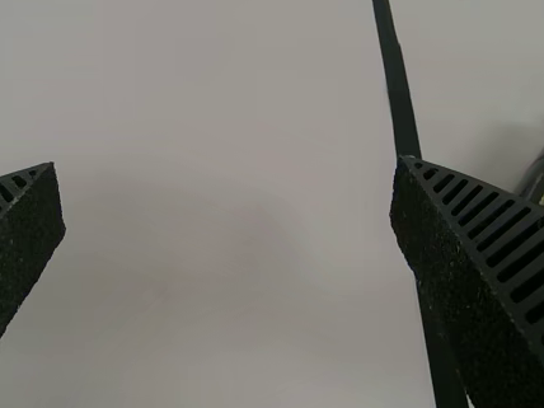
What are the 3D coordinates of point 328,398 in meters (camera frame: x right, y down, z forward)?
(0.032, 0.111, 0.290)

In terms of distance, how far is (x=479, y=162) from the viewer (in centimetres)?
39.7

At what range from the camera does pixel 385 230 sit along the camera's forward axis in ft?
1.168

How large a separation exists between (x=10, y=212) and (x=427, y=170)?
86 millimetres

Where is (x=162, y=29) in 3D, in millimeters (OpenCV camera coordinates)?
(-107, -169, 473)

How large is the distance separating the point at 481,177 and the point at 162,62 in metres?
0.288

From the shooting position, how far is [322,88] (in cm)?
43.6

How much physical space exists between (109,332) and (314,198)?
0.166 m

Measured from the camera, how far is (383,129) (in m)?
0.411

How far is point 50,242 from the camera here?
4.47 inches

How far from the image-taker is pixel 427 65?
46.1 centimetres

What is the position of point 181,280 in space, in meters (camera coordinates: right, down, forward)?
(-0.059, 0.049, 0.326)

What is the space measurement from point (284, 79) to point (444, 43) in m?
0.167

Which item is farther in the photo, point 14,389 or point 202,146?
point 202,146

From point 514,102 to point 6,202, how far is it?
0.441 m

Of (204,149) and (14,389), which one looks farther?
(204,149)

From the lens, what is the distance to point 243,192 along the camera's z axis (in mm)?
368

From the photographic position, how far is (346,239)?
350mm

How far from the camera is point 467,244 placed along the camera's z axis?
0.289 ft

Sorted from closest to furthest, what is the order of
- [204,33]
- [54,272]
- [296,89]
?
[54,272], [296,89], [204,33]

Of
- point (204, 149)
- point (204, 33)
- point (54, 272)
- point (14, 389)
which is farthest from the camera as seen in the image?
point (204, 33)

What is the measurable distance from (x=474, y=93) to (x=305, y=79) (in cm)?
15.1

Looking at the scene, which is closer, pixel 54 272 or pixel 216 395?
pixel 216 395
